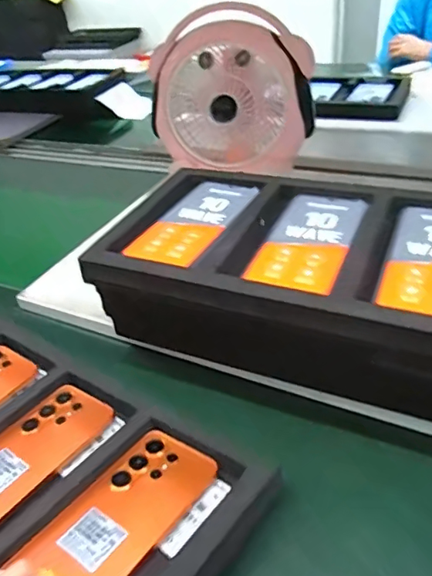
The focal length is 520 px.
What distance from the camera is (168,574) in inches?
13.67

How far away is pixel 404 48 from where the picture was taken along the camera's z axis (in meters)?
1.49

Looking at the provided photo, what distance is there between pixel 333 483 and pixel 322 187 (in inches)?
11.75

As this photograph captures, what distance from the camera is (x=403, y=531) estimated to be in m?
0.39

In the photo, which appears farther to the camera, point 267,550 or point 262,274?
point 262,274

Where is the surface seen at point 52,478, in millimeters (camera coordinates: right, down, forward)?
(-135, 155, 430)

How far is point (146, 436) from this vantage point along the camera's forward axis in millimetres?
457

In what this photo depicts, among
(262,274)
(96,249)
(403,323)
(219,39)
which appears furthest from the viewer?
(219,39)

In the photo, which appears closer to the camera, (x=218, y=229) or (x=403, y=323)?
(x=403, y=323)

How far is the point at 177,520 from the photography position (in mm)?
392

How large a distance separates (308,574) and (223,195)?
0.36 meters

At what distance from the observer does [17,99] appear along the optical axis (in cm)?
135.4

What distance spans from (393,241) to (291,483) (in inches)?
8.86

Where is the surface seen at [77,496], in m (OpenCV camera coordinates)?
(-0.108, 0.161, 0.410)

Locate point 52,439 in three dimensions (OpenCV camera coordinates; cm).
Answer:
(-14.8, 13.5, 46.8)

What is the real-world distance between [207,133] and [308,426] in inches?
21.95

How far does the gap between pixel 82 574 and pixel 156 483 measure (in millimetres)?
84

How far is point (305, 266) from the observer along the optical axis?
45.5 cm

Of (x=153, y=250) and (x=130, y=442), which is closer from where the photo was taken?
(x=130, y=442)

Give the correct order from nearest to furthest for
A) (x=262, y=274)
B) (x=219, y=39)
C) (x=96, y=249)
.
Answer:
1. (x=262, y=274)
2. (x=96, y=249)
3. (x=219, y=39)

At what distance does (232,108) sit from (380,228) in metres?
0.39

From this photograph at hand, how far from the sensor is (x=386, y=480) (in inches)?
17.01

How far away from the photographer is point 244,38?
0.72 metres
